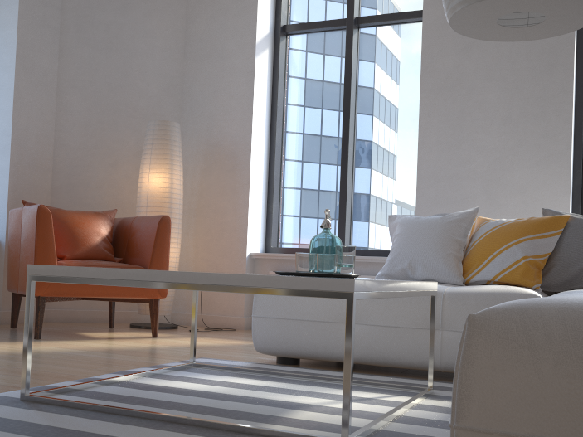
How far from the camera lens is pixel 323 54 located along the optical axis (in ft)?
20.0

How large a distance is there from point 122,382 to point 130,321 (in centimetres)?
309

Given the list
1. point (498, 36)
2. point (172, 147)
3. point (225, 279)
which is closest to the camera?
point (225, 279)

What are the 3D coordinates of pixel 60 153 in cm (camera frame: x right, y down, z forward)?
(-178, -50, 562)

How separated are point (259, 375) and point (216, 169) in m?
2.96

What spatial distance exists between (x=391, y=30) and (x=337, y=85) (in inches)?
23.6

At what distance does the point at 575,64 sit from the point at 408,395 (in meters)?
3.20

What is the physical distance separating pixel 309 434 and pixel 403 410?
596 millimetres

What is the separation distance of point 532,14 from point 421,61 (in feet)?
7.02

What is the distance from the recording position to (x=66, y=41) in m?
5.69

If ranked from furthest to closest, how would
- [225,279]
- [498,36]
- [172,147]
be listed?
[172,147]
[498,36]
[225,279]

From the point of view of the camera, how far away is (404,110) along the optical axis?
5.79m

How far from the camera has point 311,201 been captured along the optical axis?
6.02m

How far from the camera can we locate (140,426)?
1996 millimetres

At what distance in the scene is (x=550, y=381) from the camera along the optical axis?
1.06 m

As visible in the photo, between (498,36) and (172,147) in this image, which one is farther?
(172,147)

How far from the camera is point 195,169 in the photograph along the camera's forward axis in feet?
19.4

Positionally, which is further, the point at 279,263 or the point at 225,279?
the point at 279,263

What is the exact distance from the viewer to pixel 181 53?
6.04 m

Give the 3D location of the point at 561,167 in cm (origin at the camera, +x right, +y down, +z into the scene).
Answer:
(175, -33, 488)

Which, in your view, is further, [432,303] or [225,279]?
[432,303]

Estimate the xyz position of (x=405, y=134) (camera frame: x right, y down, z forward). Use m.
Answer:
(0.88, -0.65, 5.77)

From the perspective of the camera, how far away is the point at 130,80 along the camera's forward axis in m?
5.87
